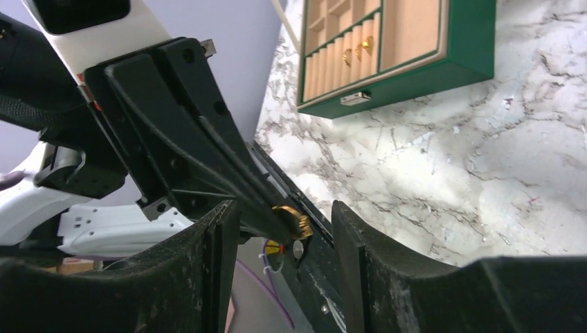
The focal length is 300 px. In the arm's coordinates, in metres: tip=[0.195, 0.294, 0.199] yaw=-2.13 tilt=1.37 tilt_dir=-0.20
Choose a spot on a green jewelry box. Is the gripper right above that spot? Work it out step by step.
Green jewelry box: pixel (392, 51)
Where the gripper would land: (494, 223)
Gap right in the picture ≈ -0.034 m
Gap up in the picture ≈ 0.163 m
Picture right, in the arm's axes = (cos(yaw), sin(yaw)) = (cos(-2.13), sin(-2.13)) = (-0.531, -0.848)
Picture up, in the arm's axes = (-sin(yaw), cos(yaw)) = (0.848, -0.531)
Move = gap right · picture right + gap up · picture up = -0.034 · (-0.531, -0.848) + 0.163 · (0.848, -0.531) = (0.156, -0.058) m
Goal = tip + move = (0.195, 0.294) + (0.156, -0.058) = (0.351, 0.236) m
Distance to move = √(0.156² + (-0.058)²) = 0.166 m
Lined up (within 0.02 m)? 0.166 ≥ 0.02, so no
